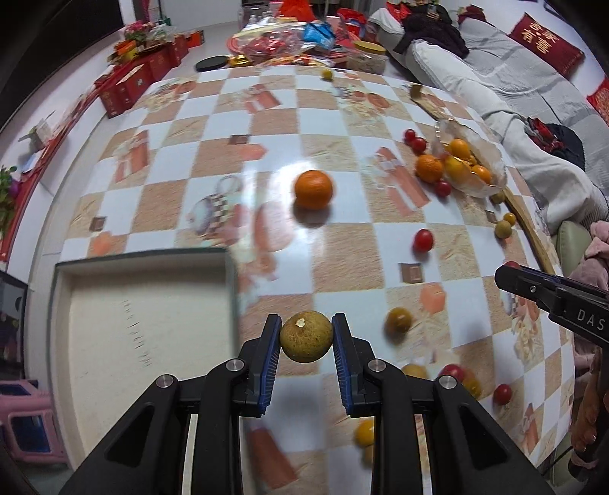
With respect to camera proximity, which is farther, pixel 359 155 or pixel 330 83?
pixel 330 83

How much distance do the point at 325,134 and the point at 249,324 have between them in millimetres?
236

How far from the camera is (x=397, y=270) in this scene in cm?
20.3

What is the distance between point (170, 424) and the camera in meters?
0.046

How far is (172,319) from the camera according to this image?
0.166 metres

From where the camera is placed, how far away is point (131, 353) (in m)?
0.148

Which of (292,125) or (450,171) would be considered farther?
(292,125)

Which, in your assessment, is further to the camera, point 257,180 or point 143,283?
point 257,180

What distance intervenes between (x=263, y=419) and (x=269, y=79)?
1.564ft

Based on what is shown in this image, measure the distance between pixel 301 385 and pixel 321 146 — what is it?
0.251 metres

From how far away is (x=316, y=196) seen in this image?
0.646 feet

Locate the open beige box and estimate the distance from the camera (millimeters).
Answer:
(145, 324), 160 millimeters

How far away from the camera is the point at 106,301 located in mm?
161

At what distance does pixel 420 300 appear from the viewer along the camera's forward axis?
194 millimetres

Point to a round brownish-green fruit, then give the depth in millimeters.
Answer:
(306, 342), 97 millimeters

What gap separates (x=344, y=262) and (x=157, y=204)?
0.202 m

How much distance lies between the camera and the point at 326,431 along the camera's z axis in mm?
148

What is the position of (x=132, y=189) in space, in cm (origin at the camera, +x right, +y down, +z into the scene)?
(-20.9, -8.5, 21.5)

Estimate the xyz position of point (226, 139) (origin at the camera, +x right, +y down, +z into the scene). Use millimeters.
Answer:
(-100, -151, 253)
